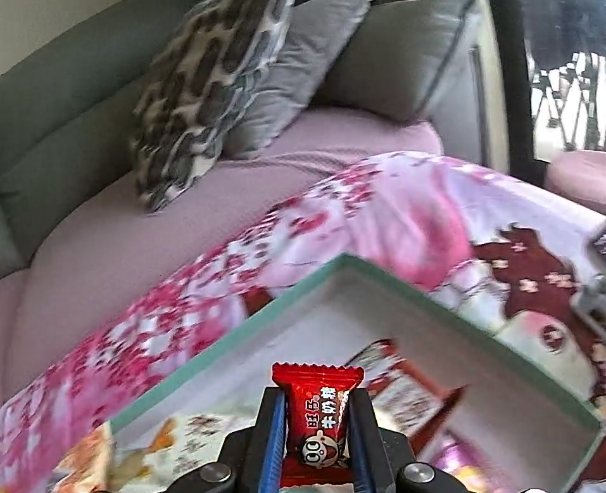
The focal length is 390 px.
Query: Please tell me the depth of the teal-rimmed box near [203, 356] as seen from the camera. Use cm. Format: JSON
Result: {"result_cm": 27}
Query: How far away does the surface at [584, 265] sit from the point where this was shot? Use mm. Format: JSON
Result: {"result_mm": 248}
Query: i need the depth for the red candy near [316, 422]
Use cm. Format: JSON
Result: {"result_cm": 11}
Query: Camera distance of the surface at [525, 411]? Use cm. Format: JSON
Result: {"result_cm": 18}
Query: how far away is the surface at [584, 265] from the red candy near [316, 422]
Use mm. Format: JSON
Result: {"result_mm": 262}
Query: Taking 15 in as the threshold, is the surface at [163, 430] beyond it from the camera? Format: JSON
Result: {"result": false}
